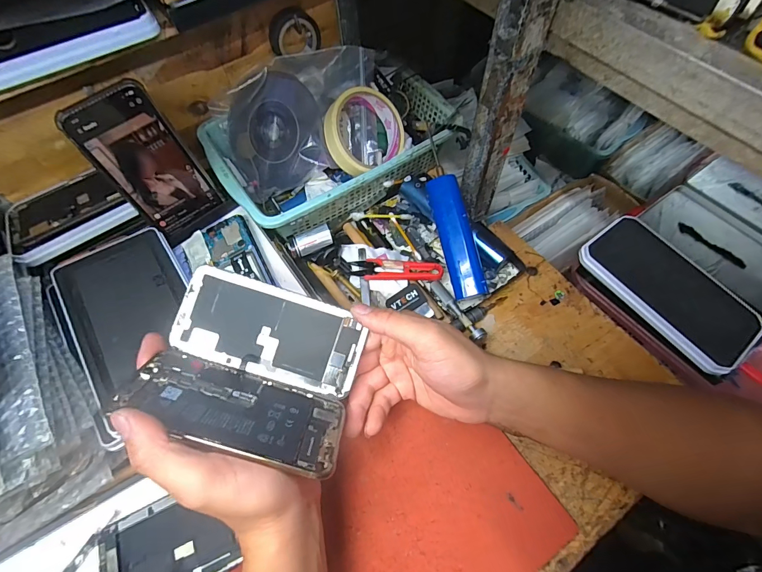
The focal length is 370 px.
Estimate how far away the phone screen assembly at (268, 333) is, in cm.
28.6
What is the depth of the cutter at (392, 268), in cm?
40.5
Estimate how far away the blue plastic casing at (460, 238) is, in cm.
39.2
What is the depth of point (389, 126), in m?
0.41
